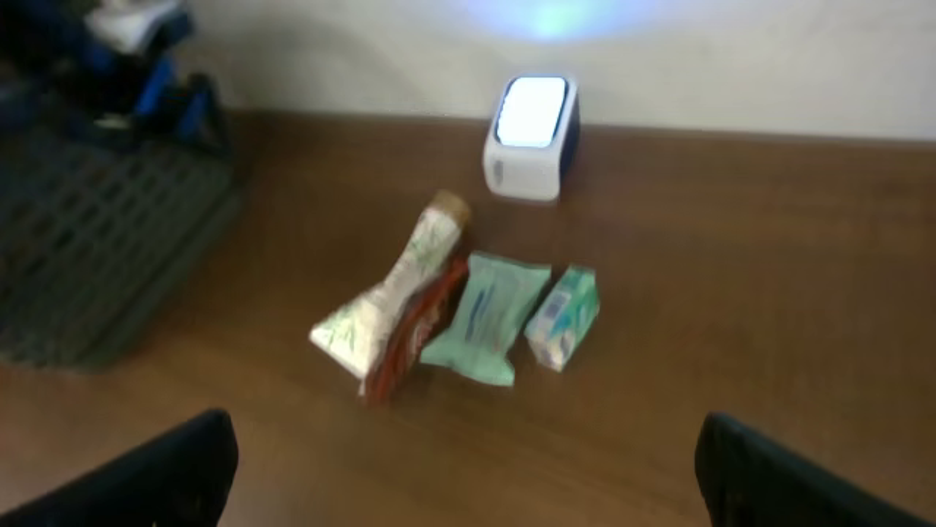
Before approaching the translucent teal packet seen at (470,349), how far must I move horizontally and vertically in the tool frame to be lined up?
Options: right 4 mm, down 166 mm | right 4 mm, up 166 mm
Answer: right 4 mm, down 166 mm
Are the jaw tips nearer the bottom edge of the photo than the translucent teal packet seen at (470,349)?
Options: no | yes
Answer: yes
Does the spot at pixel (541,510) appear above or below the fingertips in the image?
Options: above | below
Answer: below
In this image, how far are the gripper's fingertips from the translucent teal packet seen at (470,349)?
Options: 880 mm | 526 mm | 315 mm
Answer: 315 mm
